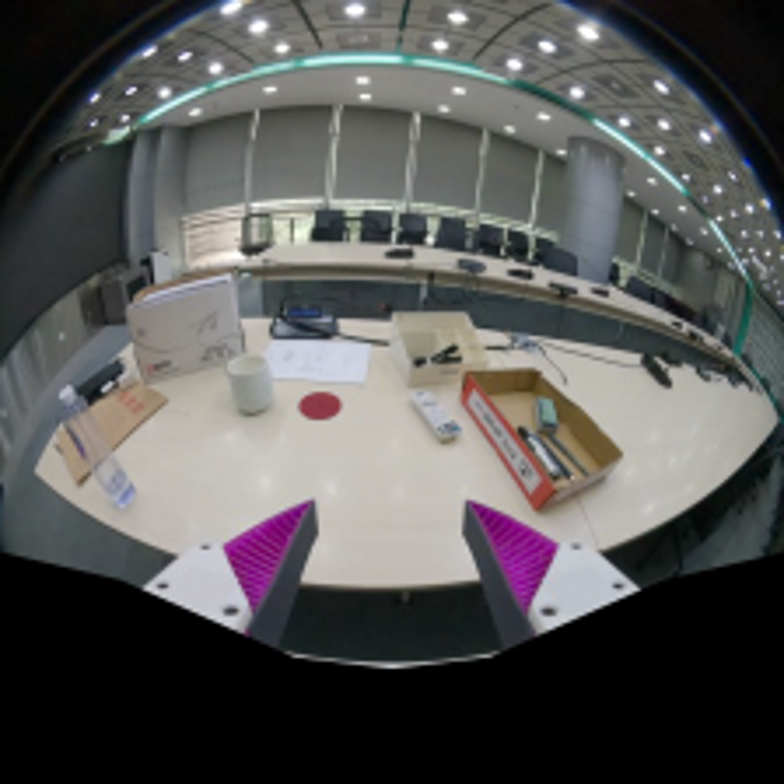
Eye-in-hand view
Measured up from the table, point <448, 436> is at 17 millimetres.
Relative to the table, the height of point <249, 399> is 45 millimetres.
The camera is 405 millimetres above the table.
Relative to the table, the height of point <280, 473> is 0 millimetres.
